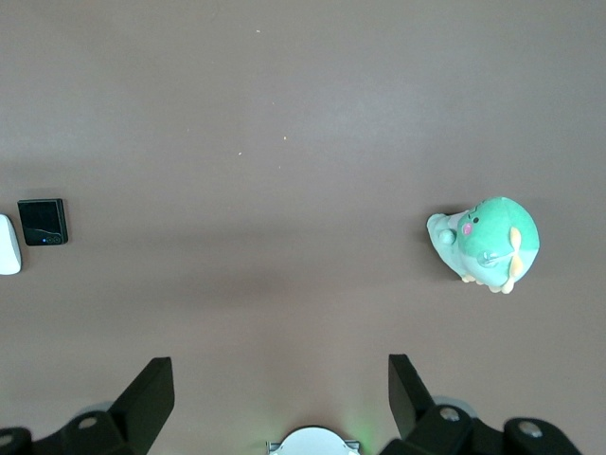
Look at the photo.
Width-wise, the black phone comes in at 81 millimeters.
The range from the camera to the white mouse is 665 millimeters.
